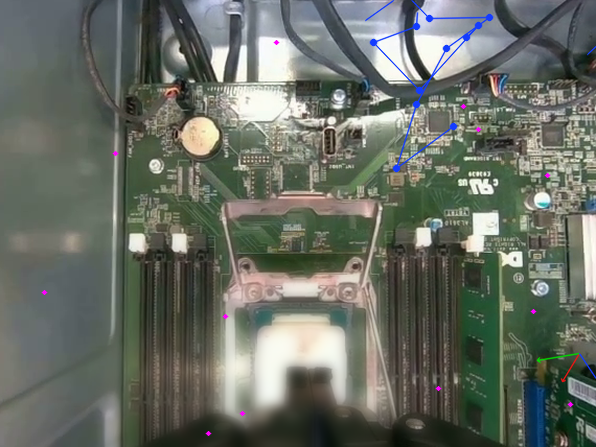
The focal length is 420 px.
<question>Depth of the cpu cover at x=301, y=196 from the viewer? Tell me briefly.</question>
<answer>Maybe 20.4 centimetres.</answer>
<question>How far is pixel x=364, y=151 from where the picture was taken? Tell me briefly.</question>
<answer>Estimated at 21.4 centimetres.</answer>
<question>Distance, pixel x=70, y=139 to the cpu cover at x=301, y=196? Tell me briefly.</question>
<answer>Just about 10.4 centimetres.</answer>
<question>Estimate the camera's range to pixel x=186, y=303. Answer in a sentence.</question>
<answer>The depth is 20.6 centimetres.</answer>
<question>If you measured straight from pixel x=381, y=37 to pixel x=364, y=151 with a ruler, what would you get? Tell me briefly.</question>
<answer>Looks like 7.0 centimetres.</answer>
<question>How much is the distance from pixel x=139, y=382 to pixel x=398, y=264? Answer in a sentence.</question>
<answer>It's about 14.2 centimetres.</answer>
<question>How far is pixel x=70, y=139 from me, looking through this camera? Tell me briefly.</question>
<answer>16.3 centimetres or so.</answer>
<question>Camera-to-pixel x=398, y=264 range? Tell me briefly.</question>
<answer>Around 20.8 centimetres.</answer>
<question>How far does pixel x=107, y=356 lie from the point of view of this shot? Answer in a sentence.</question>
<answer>It's 19.5 centimetres away.</answer>
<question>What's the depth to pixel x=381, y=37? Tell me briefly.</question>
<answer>23.1 centimetres or so.</answer>
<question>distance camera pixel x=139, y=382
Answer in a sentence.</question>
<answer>That's 20.4 centimetres.</answer>
